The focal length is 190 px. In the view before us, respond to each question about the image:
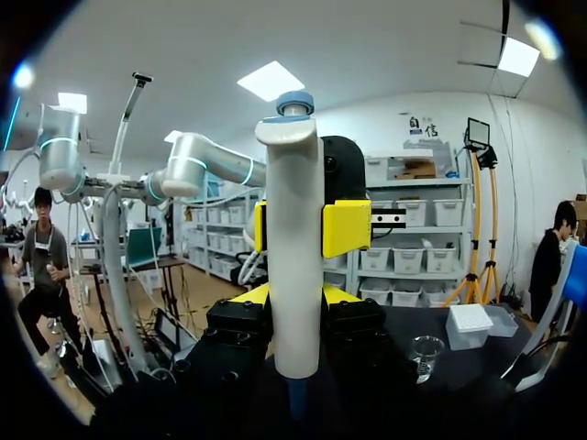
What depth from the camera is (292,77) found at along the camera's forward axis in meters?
1.790

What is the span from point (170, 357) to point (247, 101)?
2912 millimetres

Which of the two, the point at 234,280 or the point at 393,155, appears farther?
the point at 234,280

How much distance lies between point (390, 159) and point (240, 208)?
6.529 feet

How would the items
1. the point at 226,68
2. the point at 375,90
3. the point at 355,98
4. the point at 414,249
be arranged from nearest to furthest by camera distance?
the point at 414,249, the point at 226,68, the point at 375,90, the point at 355,98

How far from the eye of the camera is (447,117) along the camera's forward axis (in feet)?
5.221

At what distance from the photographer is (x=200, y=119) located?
2.686 meters

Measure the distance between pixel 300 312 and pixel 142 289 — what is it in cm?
331.4

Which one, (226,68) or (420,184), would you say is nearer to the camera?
(420,184)

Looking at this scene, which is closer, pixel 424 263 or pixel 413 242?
pixel 424 263

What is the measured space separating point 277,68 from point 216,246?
2700 mm

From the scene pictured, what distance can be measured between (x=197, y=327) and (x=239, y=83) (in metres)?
2.680

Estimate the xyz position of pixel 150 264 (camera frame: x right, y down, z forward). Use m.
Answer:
(-1.027, 0.354, 1.039)

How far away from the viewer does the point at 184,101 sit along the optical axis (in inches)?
82.07

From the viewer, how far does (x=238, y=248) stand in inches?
104.16

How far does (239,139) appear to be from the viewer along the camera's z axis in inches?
136.27

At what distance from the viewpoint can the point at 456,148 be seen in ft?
5.144

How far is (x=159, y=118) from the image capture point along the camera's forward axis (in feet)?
7.766

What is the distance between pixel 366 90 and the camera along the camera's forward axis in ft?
6.471

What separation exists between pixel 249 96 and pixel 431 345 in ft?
9.358

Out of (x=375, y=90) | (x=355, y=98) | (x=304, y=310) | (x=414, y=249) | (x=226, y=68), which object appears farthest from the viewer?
(x=355, y=98)

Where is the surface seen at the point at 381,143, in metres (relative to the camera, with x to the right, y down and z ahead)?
(1.016, -0.856, 2.083)

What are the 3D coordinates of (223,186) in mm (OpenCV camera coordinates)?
(-1169, -436, 2892)
